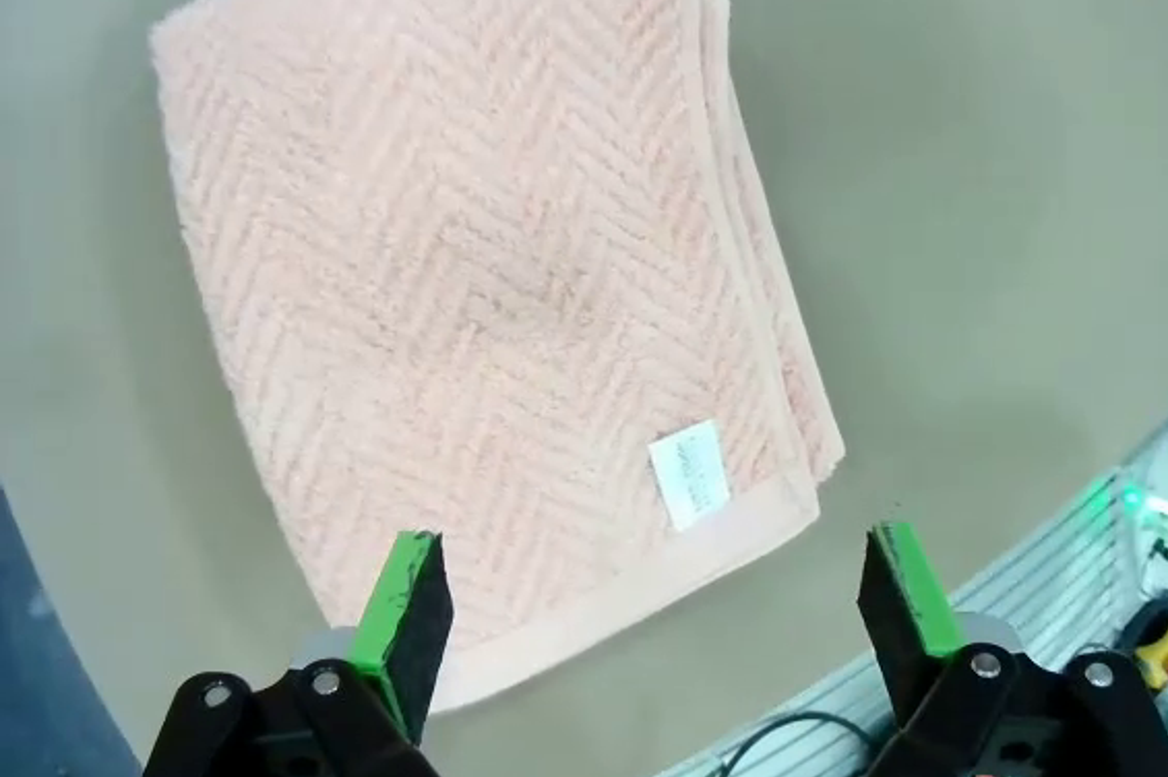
Let me know the depth of the small white label. 27.1 centimeters
Please work out how wide the small white label is. 2.7 centimeters
Could you estimate how far the towel is from the camera? 23.5 centimeters
For the log: distance between the towel at (488, 263) and the small white label at (689, 472)? 10.5 centimeters
